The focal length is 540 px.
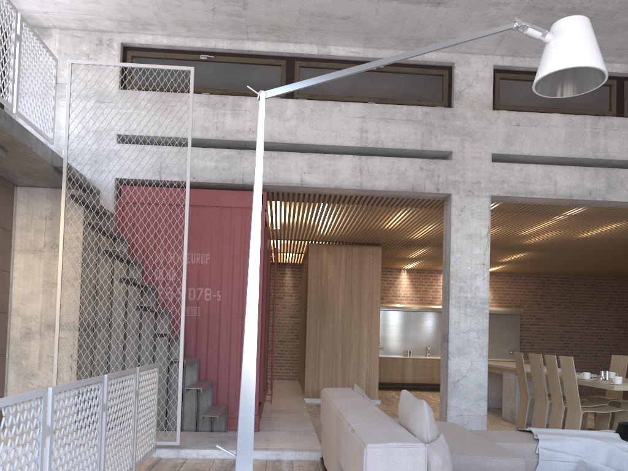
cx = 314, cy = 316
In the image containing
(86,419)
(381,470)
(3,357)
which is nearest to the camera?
(381,470)

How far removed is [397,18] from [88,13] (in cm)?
370

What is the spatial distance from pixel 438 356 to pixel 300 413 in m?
6.97

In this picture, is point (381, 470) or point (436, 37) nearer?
point (381, 470)

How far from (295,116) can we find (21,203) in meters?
3.62

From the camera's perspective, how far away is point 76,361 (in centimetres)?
667

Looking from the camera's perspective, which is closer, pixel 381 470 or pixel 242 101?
pixel 381 470

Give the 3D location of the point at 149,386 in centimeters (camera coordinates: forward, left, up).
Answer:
(536, 164, -70)

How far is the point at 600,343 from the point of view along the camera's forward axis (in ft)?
50.0

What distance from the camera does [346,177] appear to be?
6950mm

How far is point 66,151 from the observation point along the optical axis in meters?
5.76

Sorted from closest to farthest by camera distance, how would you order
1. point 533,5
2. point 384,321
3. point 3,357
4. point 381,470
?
1. point 381,470
2. point 533,5
3. point 3,357
4. point 384,321

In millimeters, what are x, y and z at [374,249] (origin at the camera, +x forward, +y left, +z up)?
(10902, -1225, 1363)

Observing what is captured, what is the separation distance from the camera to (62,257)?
572 centimetres

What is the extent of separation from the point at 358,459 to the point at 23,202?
5.80 meters

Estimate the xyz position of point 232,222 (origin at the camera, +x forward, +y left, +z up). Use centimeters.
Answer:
(697, 105, 122)

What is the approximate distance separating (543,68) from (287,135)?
400cm

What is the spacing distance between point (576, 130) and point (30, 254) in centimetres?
722

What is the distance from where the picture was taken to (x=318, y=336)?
35.3 ft

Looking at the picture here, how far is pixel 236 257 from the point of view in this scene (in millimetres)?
6948

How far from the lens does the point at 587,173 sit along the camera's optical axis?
7146mm

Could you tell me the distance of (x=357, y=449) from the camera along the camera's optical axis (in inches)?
119
